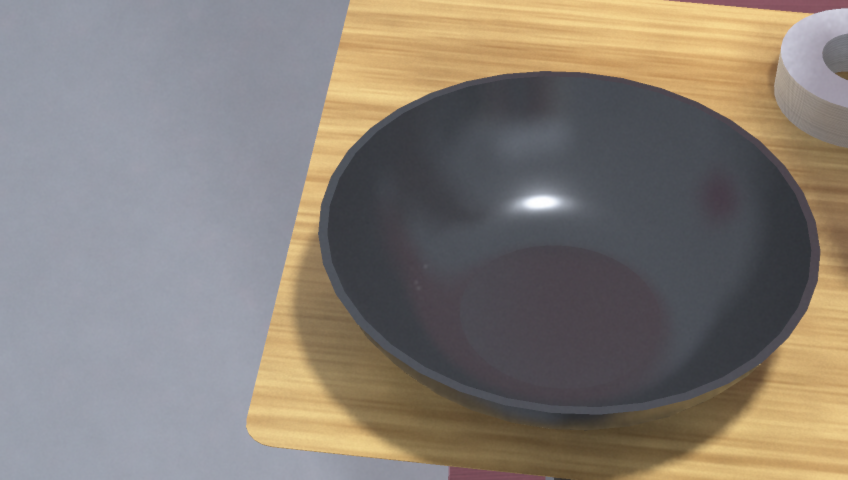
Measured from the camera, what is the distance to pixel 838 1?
1.11m

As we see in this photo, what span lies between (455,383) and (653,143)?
0.15 m

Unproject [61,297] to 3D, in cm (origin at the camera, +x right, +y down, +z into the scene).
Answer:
(-33.8, 5.4, 191.2)

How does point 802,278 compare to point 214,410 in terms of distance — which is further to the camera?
point 214,410

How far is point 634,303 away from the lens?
2.319 feet

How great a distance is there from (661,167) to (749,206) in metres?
0.04

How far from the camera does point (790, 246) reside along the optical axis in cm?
68.4

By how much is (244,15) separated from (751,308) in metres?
1.60

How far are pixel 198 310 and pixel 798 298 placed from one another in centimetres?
129.1

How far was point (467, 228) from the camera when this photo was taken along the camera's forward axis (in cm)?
72.7

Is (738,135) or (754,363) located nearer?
(754,363)

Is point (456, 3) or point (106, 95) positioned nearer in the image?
point (456, 3)

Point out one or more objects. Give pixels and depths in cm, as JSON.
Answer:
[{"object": "bowl", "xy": [568, 248], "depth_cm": 72.6}]

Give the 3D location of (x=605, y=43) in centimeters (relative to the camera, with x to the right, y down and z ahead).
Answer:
(7.3, -7.9, 81.9)

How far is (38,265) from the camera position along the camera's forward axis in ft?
6.37

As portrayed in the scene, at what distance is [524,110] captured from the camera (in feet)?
2.41

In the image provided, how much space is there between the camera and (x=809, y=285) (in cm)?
65.7

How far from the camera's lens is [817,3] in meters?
1.11
